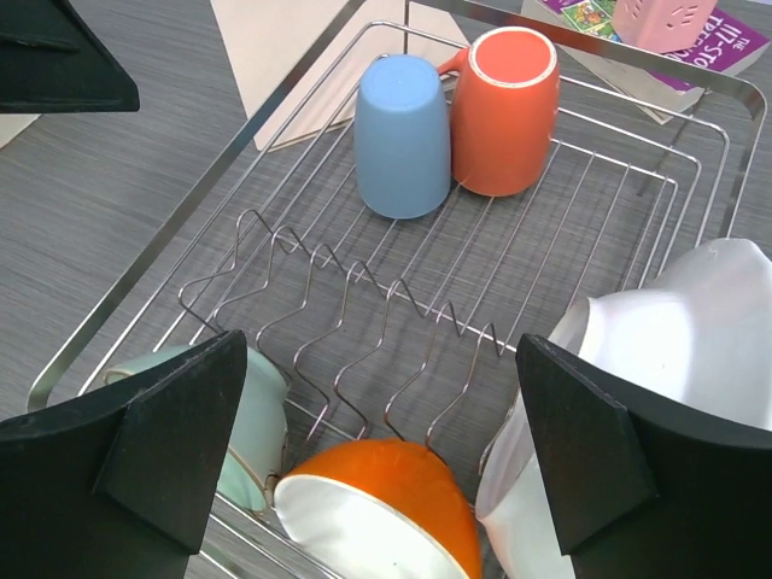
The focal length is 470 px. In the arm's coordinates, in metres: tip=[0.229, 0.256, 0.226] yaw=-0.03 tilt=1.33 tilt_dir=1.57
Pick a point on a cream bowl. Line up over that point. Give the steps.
Cream bowl: at (521, 513)
Where the gripper would land: (414, 443)
Error right in the image ≈ 0.047 m
Error up in the image ≈ -0.048 m
Image right, in the arm's axes = (cos(yaw), sin(yaw)) = (cos(-0.03), sin(-0.03)) = (1.000, -0.030)
Image up, in the arm's axes = (-sin(yaw), cos(yaw)) = (0.030, 1.000)
Move = error right × image right + error up × image up = 0.047 × (1.000, -0.030) + (-0.048) × (0.030, 1.000) = (0.046, -0.049) m
Target = tip + move = (0.229, 0.256) + (0.046, -0.049) = (0.275, 0.207) m
Length of the move = √(0.046² + (-0.049)²) = 0.067 m
Lined up before the move (within 0.02 m)? 0.067 ≥ 0.02, so no
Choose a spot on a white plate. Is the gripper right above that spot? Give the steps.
White plate: at (676, 350)
Where the gripper would land: (414, 443)
Error right in the image ≈ 0.100 m
Error up in the image ≈ 0.003 m
Image right, in the arm's axes = (cos(yaw), sin(yaw)) = (cos(-0.03), sin(-0.03)) = (1.000, -0.030)
Image up, in the arm's axes = (-sin(yaw), cos(yaw)) = (0.030, 1.000)
Move = error right × image right + error up × image up = 0.100 × (1.000, -0.030) + 0.003 × (0.030, 1.000) = (0.100, 0.000) m
Target = tip + move = (0.229, 0.256) + (0.100, 0.000) = (0.329, 0.256) m
Length of the move = √(0.100² + 0.000²) = 0.100 m
Lined up (within 0.02 m)? 0.100 ≥ 0.02, so no
